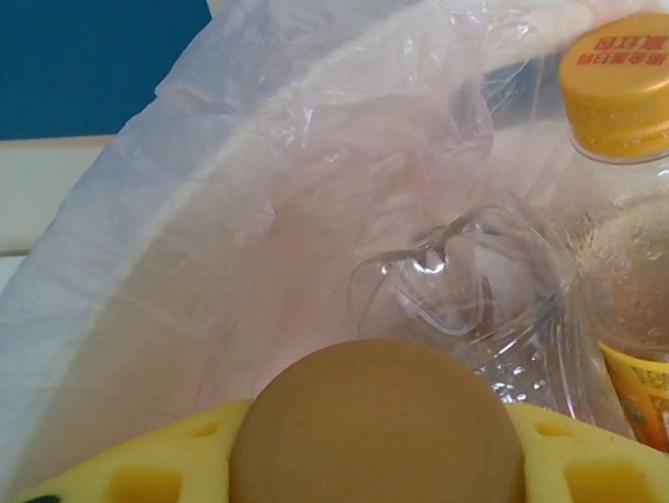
Operator: How far is the yellow-labelled orange-capped bottle at pixel column 666, row 247 from me, looking through this camera, in mm? No need to be exact. Digits only.
Robot: 138
Operator: Checking: how far is the brown-orange bottle cap at pixel column 374, row 451 from my camera right now, in mm? No need to be exact. Digits only.
Robot: 73
Operator: Pixel column 339, row 73 nearer to the lens than pixel column 519, row 451?
Robot: No
Operator: What's the straight distance from the brown-orange bottle cap at pixel column 374, row 451 over to the yellow-labelled orange-capped bottle at pixel column 666, row 247, in mm? No need to be exact. Digits only.
Robot: 108
Operator: Tell which is farther away: pixel column 449, row 468 or pixel column 602, row 46.
Robot: pixel column 602, row 46
Operator: what is distance of pixel column 53, row 126 to the camera
[mm] No need to be exact. Digits only.
Robot: 298
